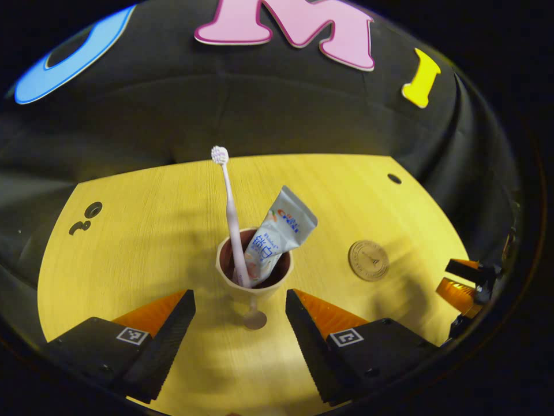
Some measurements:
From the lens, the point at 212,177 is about 39 centimetres away.
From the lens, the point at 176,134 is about 30 centimetres away.
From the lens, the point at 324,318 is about 10 centimetres away.
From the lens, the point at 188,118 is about 28 centimetres away.
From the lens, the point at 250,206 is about 34 centimetres away.
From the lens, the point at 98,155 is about 25 centimetres away.
